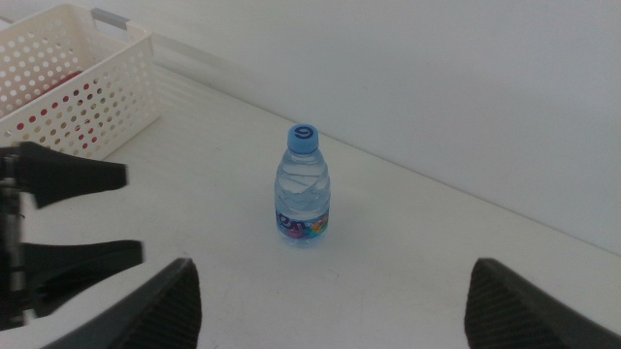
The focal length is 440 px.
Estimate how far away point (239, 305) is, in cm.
48.6
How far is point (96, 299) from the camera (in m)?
0.49
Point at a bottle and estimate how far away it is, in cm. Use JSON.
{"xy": [303, 178], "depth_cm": 46.5}
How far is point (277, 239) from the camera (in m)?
0.55
